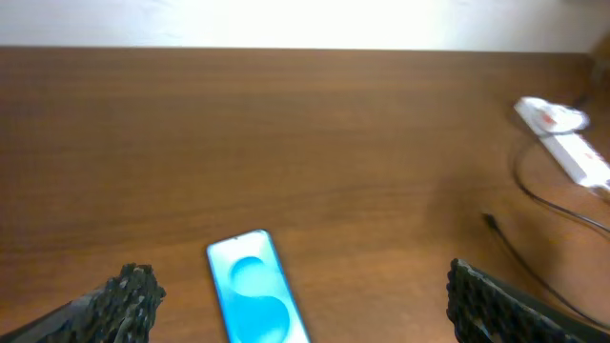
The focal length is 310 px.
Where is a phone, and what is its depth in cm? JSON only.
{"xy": [261, 315], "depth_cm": 31.9}
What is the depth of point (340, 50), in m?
0.680
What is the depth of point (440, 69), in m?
0.696
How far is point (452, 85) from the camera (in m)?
0.661
